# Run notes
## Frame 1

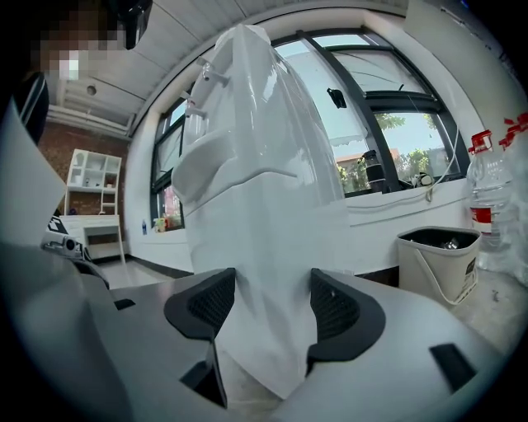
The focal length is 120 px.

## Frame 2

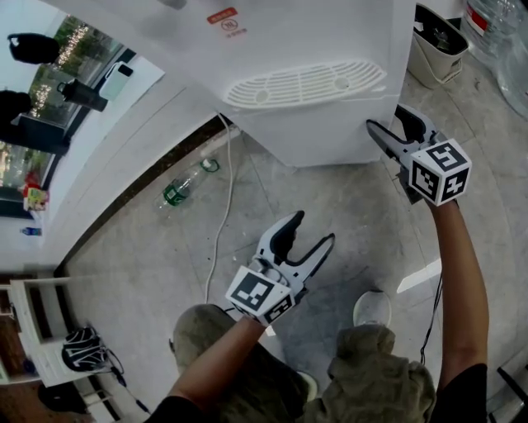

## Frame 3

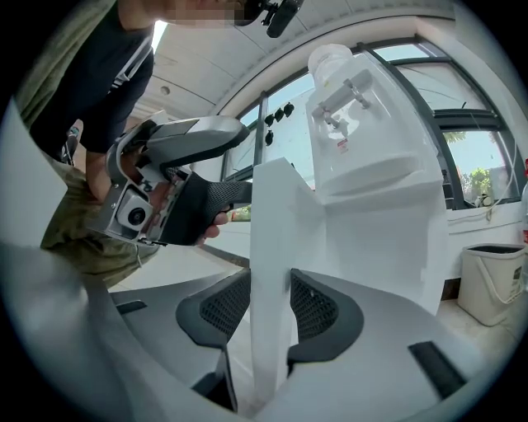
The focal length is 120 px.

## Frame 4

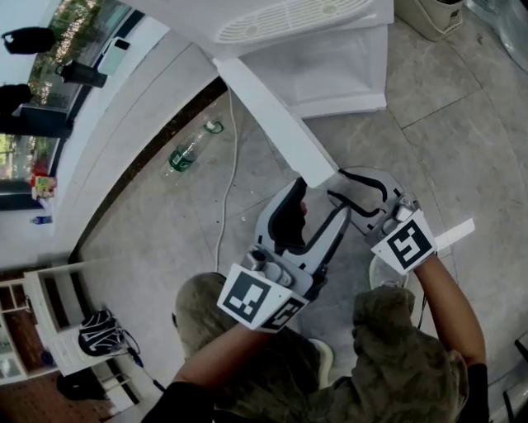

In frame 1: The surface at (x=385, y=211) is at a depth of 349 millimeters.
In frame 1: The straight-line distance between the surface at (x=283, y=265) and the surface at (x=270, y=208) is 44 millimeters.
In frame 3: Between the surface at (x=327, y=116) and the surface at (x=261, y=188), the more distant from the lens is the surface at (x=327, y=116).
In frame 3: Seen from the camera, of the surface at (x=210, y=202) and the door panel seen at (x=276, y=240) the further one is the surface at (x=210, y=202).
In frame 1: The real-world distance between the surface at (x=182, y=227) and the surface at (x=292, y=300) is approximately 1360 millimeters.
